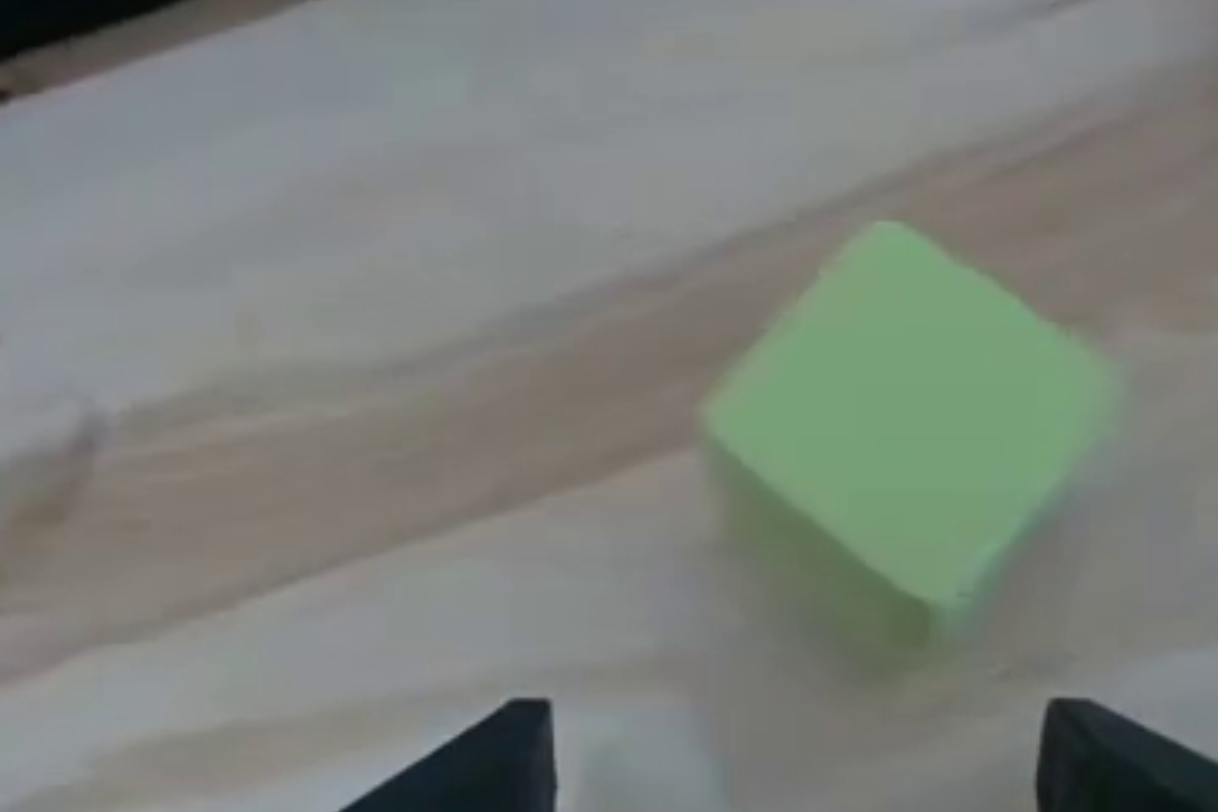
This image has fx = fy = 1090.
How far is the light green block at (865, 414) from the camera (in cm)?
10.7
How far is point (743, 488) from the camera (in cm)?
11.7
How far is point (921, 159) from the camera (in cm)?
14.9
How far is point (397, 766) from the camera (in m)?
0.130
